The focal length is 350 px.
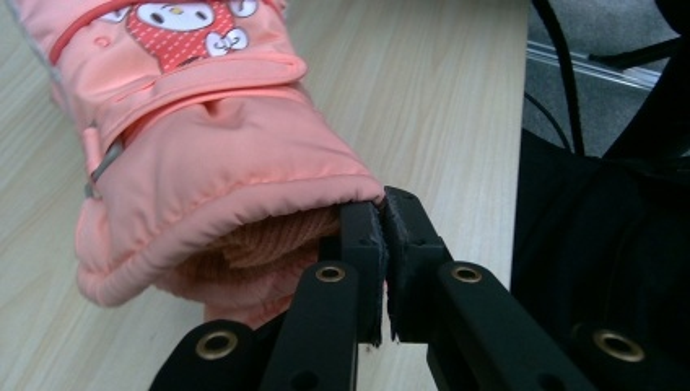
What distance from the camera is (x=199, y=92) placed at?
4.17 inches

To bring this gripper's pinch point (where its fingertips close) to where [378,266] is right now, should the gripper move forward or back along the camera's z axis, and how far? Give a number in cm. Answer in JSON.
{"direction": "back", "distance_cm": 3.1}

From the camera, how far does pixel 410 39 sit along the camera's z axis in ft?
0.90

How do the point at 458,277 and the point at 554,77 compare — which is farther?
the point at 554,77

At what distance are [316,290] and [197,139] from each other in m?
0.05

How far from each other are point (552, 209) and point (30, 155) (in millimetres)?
385

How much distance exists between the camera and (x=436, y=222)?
20.6cm

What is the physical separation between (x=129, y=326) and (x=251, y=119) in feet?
0.44

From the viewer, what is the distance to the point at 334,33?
10.79 inches

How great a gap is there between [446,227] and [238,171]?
0.15m

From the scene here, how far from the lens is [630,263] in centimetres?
25.6

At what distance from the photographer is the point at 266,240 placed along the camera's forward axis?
0.11 meters

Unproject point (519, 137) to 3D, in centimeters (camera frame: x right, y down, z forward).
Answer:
(12.0, -3.9, 23.9)

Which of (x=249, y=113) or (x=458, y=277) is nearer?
(x=458, y=277)

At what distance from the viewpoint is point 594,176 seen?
12.63 inches

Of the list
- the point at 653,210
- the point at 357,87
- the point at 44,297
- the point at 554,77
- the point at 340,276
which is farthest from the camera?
the point at 554,77

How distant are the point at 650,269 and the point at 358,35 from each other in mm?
274

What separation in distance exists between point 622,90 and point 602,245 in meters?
1.16

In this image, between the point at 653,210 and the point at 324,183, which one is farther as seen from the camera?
the point at 653,210

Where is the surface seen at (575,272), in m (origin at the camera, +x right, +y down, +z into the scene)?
(0.177, 0.060, 0.267)

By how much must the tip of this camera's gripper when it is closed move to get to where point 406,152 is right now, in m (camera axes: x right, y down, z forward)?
(0.030, -0.034, 0.115)

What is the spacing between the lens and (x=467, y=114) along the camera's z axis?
24.5 cm

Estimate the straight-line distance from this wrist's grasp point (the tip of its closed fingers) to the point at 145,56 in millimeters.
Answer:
102

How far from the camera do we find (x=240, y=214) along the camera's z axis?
0.08m

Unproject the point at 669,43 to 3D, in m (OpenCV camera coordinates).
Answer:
(0.990, -0.460, 1.065)

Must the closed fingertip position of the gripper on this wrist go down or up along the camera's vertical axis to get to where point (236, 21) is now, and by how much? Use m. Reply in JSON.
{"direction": "up", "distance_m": 0.075}

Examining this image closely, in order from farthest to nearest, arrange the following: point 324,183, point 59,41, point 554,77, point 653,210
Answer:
1. point 554,77
2. point 653,210
3. point 59,41
4. point 324,183
